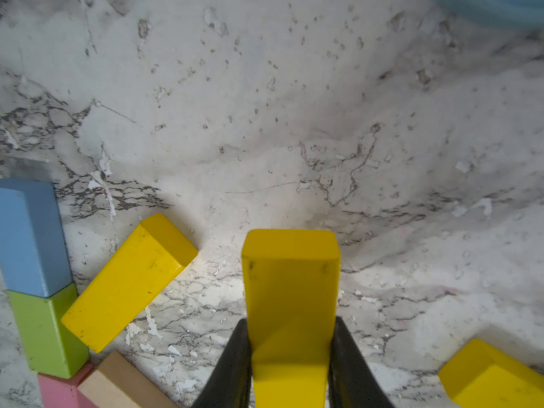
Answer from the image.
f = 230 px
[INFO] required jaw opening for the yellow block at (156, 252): 3 cm
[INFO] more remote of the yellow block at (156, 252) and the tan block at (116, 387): the tan block
